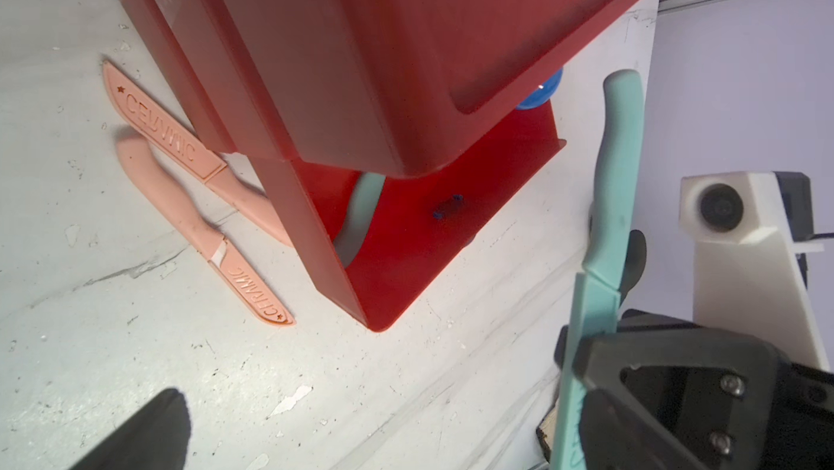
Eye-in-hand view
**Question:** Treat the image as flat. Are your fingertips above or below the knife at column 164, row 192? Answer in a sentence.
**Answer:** In the image, the fingertips are below the knife at column 164, row 192.

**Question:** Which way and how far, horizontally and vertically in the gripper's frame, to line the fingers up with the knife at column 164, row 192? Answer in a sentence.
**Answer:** It's 145 mm to the left and 30 mm down in the gripper's frame.

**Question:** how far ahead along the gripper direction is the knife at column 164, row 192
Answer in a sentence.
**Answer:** In the gripper's forward direction, the gap from the tips to the knife at column 164, row 192 measures 164 mm.

